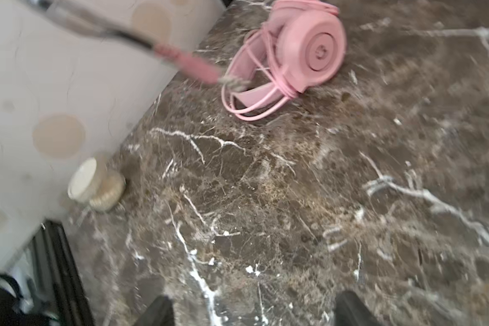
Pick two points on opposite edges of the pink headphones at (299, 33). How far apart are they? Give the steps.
Actual size ≈ 13.9 cm
Endpoints: (269, 16), (342, 59)
Apparent size = √((342 - 269)² + (59 - 16)²) = 85 px
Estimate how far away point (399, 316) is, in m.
0.26
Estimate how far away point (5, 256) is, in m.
0.67
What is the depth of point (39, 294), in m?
0.54
